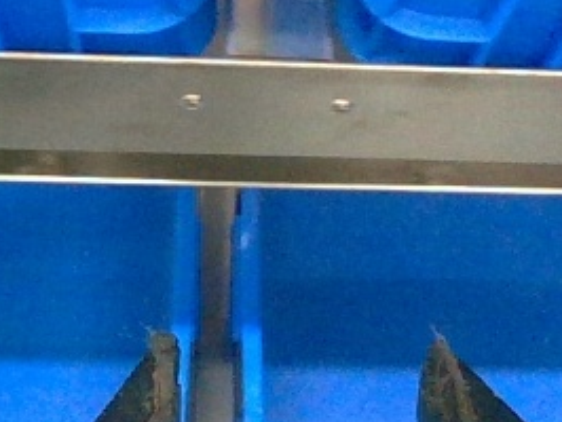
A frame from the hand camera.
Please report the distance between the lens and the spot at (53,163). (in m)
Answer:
I'd say 0.338 m.
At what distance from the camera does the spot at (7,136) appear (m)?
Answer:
0.321 m.
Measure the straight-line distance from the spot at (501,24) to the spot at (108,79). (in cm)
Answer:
I get 13.4 cm.
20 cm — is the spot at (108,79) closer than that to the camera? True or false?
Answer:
False.
